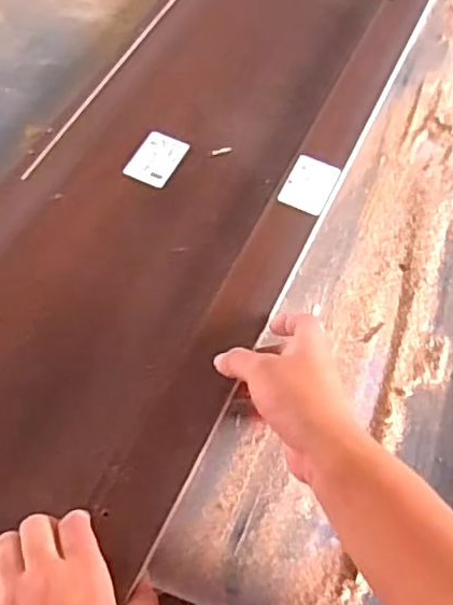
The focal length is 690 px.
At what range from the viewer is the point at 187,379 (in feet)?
1.777

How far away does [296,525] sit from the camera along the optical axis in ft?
1.685

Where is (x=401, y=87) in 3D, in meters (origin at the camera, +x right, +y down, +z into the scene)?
(0.195, -0.237, 0.765)

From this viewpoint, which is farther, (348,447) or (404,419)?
(404,419)

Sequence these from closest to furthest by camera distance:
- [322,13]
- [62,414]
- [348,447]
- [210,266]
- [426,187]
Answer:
1. [348,447]
2. [62,414]
3. [210,266]
4. [426,187]
5. [322,13]

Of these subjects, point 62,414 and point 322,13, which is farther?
point 322,13

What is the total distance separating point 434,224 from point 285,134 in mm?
170

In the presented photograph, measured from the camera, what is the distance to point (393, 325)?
1.995 feet

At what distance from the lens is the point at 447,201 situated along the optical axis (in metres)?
0.684

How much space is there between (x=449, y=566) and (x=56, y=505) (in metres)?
0.271

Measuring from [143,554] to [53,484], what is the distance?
0.088 m

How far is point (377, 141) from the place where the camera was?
2.373ft

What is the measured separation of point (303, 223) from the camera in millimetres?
612

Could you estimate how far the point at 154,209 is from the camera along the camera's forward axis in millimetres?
637

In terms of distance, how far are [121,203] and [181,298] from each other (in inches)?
4.86

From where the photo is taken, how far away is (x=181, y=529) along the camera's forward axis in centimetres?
51.1

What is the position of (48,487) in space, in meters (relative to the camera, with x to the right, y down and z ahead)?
(-0.130, 0.136, 0.502)

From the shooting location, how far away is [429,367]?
0.589 metres

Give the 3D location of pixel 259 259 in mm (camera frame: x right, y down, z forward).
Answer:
(29, -36, 591)

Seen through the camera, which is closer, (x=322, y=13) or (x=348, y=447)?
(x=348, y=447)

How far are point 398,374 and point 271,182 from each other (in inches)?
8.31

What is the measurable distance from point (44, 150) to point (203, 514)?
384 millimetres

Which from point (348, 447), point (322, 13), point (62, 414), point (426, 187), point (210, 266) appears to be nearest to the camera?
point (348, 447)
